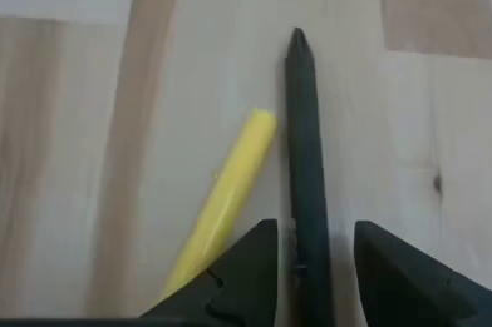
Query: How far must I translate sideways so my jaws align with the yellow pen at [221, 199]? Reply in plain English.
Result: The lateral move that lines the hand up with the yellow pen at [221, 199] is 2.6 cm to the left.
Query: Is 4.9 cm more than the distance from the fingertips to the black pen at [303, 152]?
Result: Yes
